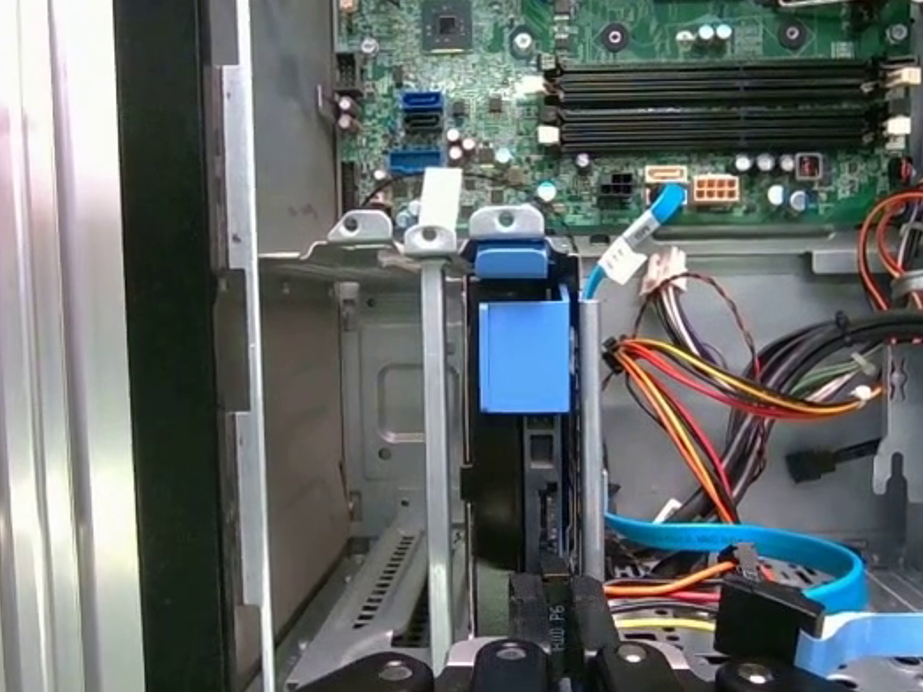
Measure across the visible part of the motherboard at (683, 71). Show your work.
True size ≈ 23.2 cm
Edge pixels: (337, 71), (895, 71)
Apparent size = 895 − 337 = 558 px
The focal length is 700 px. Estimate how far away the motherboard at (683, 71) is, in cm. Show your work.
Distance = focal length × true size / apparent size = 700 × 23.2 / 558 = 29.1 cm
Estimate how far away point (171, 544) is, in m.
0.15
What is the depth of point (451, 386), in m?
0.17
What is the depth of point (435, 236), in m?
0.16
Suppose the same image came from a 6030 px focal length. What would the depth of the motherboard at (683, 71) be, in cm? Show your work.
Distance = focal length × true size / apparent size = 6030 × 23.2 / 558 = 250.7 cm
